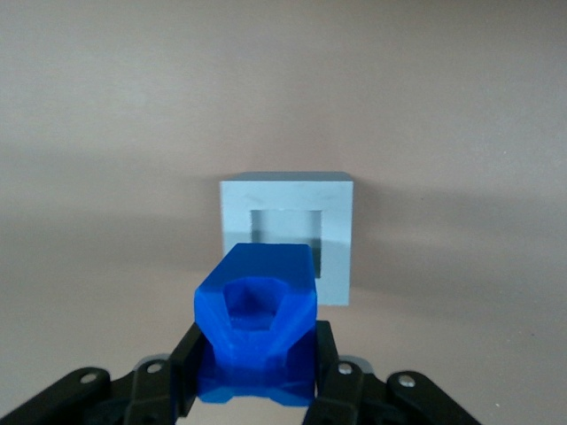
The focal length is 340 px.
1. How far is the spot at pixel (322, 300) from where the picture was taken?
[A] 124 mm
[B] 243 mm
B
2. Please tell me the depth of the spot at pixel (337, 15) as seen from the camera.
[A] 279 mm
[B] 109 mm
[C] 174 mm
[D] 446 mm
A
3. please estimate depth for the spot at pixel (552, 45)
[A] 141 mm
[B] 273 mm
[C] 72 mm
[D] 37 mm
B
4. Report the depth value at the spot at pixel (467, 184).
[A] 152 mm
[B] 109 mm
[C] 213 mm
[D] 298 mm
D
